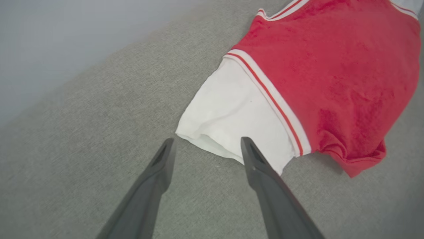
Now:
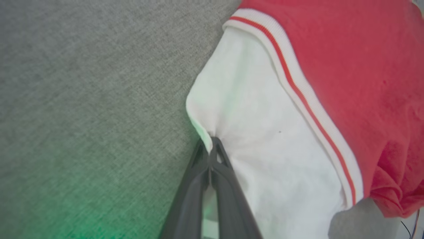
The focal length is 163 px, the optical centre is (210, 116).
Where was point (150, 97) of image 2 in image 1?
[188, 88]
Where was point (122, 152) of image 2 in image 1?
[175, 107]
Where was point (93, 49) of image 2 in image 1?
[169, 73]
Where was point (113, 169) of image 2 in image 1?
[172, 112]
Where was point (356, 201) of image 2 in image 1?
[304, 149]
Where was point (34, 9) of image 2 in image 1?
[151, 60]
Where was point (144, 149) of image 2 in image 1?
[183, 107]
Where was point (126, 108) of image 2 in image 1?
[179, 92]
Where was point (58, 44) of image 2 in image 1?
[158, 72]
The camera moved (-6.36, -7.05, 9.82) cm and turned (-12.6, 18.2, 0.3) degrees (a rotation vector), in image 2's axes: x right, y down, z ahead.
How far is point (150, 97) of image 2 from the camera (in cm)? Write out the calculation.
Match in image 1: (188, 88)
Lens distortion: small
Corrected for the turn = (188, 88) rotated by (12.6, -18.2, -0.3) degrees = (127, 44)
Shift in y = 44 - 97 = -53 px
Pixels from centre = 44 - 116 = -72 px
Depth = (focal length * move down - pixels from centre * move ahead) / shift = (163 * (-7.05) - (-72) * 9.82) / (-53) = (-1149.15 - (-707.04)) / (-53) = -442.11 / (-53) = 8.3 cm
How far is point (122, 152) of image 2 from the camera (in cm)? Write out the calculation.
Match in image 1: (175, 107)
Lens distortion: small
Corrected for the turn = (175, 107) rotated by (12.6, -18.2, -0.3) degrees = (111, 66)
Shift in y = 66 - 152 = -86 px
Pixels from centre = 66 - 116 = -50 px
Depth = (focal length * move down - pixels from centre * move ahead) / shift = (163 * (-7.05) - (-50) * 9.82) / (-86) = (-1149.15 - (-491)) / (-86) = -658.15 / (-86) = 7.7 cm
